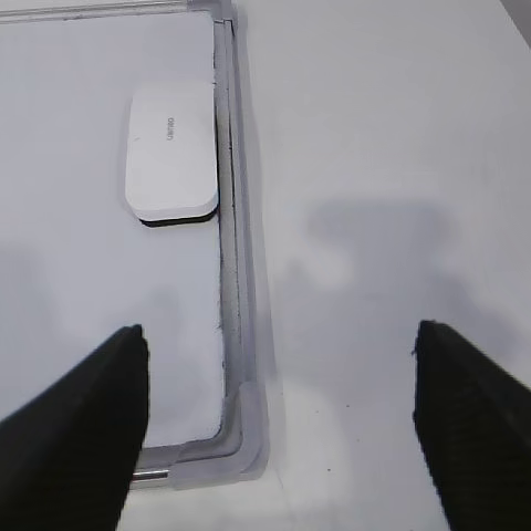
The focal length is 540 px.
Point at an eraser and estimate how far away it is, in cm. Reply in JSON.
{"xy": [170, 153], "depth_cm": 38.1}
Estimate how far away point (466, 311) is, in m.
0.35
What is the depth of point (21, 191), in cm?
40.1
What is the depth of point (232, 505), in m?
0.28
